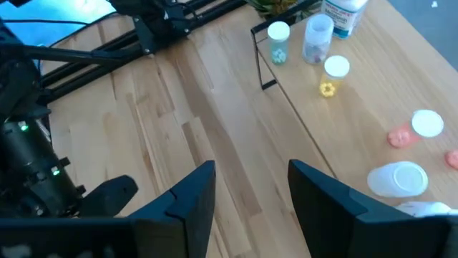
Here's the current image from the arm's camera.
Viewing this photo upside down, on which side of the yellow bottle located at (336, 64) does the white cap located at (426, 119) appear: right or left?
left
If a tool must reach the white cap located at (426, 119) from the side facing the yellow bottle located at (336, 64), is that right or left, from the camera's view?
left
With image rows numbered from the top starting at zero, is the row number of the large white bottle located at (418, 208) smaller than that of the white cap located at (426, 119)?
no
